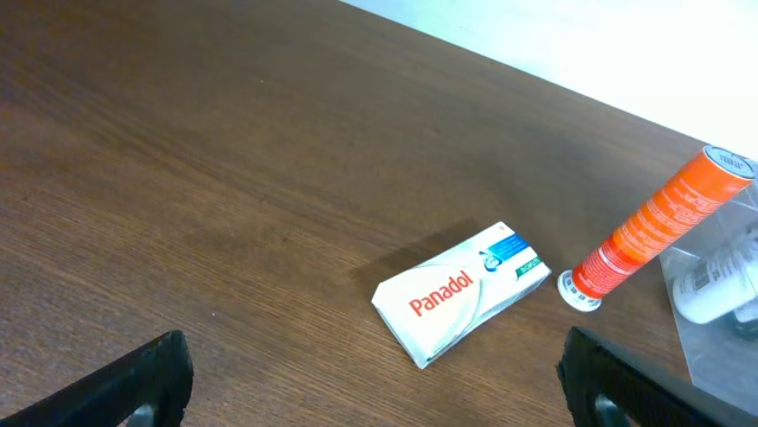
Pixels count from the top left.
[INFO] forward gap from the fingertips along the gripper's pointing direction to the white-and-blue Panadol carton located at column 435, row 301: 11.3 cm.
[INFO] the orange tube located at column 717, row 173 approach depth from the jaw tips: 11.6 cm.
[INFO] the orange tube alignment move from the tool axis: Right: 17.5 cm, up: 0.4 cm.
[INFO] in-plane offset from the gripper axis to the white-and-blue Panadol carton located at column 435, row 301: Right: 3.4 cm, down: 7.6 cm.
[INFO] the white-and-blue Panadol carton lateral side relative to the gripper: Right.
